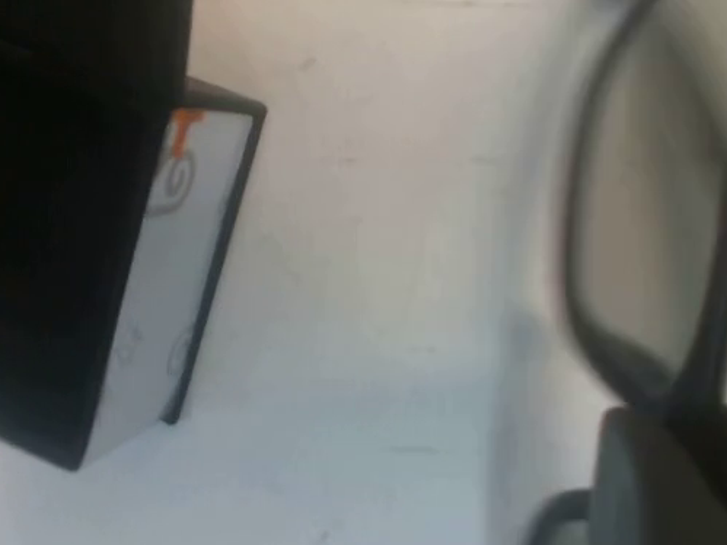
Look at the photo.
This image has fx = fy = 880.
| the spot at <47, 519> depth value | 0.187 metres. |
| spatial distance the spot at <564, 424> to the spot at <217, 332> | 0.068 metres. |
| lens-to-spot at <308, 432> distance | 0.168 metres. |
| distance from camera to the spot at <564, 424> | 0.154 metres. |
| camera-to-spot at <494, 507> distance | 0.159 metres. |
